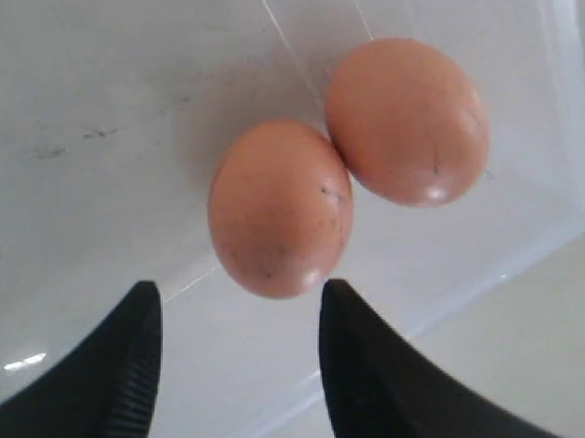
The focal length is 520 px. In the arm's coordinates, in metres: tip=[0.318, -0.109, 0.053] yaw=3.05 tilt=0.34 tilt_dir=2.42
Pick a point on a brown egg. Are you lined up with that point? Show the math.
Brown egg: pixel (409, 128)
Where the gripper would land: (210, 226)
Error right in the image ~ 0.050 m
Error up in the image ~ 0.032 m
Image right, in the arm's axes = (cos(yaw), sin(yaw)) = (cos(3.05), sin(3.05)) = (-0.996, 0.091)
Image up, in the arm's axes = (-sin(yaw), cos(yaw)) = (-0.091, -0.996)
Move = error right * image right + error up * image up = 0.050 * (-0.996, 0.091) + 0.032 * (-0.091, -0.996) = (-0.053, -0.027) m
Goal = tip + move = (0.318, -0.109) + (-0.053, -0.027) = (0.265, -0.136) m
Length of the move = sqrt((-0.053)**2 + (-0.027)**2) = 0.059 m
Lined up (within 0.02 m)? 0.059 >= 0.02, so no
